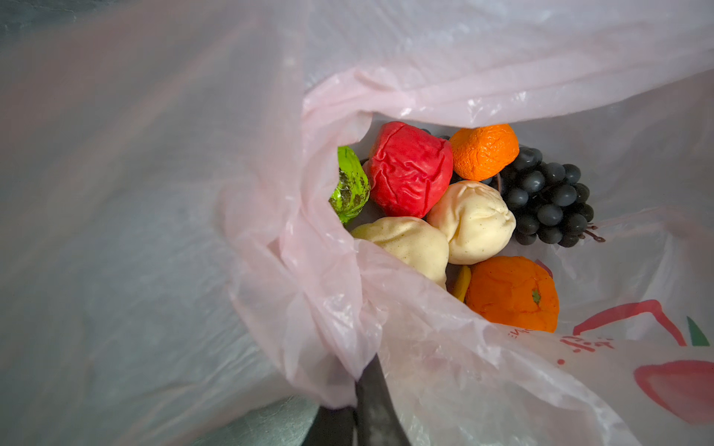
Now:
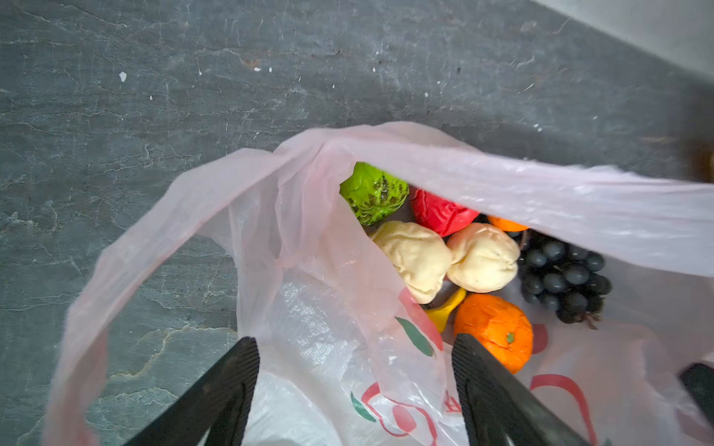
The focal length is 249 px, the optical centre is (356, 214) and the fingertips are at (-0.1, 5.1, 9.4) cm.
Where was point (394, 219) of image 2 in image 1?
[359, 224]
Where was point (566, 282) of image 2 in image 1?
[560, 208]
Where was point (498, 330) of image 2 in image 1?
[523, 294]
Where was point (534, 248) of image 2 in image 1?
[512, 188]
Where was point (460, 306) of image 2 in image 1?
[470, 286]
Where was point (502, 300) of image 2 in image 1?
[507, 257]
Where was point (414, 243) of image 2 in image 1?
[398, 244]
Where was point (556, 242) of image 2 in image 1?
[531, 173]
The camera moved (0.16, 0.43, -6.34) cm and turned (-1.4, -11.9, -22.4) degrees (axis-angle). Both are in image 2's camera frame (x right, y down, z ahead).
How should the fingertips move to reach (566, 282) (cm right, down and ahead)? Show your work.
Same point in image 1: (560, 208)
Lens distortion: small
Without the rotation = (560, 208) rotated by (1.4, 11.9, 22.4) degrees = (647, 307)
Parallax in x = 647 - 566 = 81 px
Pixels from centre = 647 - 356 = 291 px
Depth = (focal length * move right - pixels from centre * move ahead) / parallax = (249 * 0.16 - 291 * (-6.34)) / 81 = (39.84 - (-1844.94)) / 81 = 1884.78 / 81 = 23.3 cm
Right of the camera ~ 19.7 cm
Down from the camera ~ 6.0 cm
Offset = (right, down, depth) - fingertips = (19.7, 6.0, 23.3) - (-0.1, 5.1, 9.4) = (19.8, 0.9, 13.9) cm
Would the fingertips close on that exact spot? no
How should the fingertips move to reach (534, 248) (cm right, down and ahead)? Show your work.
Same point in image 1: (512, 188)
Lens distortion: small
Without the rotation = (512, 188) rotated by (1.4, 11.9, 22.4) degrees = (594, 260)
Parallax in x = 594 - 534 = 60 px
Pixels from centre = 594 - 356 = 238 px
Depth = (focal length * move right - pixels from centre * move ahead) / parallax = (249 * 0.16 - 238 * (-6.34)) / 60 = (39.84 - (-1508.92)) / 60 = 1548.76 / 60 = 25.8 cm
Right of the camera = (x - centre x) * depth / focal length = (534 - 356) * 25.8 / 249 = 18.4 cm
Down from the camera = (y - centre y) * depth / focal length = (248 - 214) * 25.8 / 249 = 3.5 cm
Offset = (right, down, depth) - fingertips = (18.4, 3.5, 25.8) - (-0.1, 5.1, 9.4) = (18.5, -1.6, 16.4) cm
Would the fingertips close on that exact spot? no
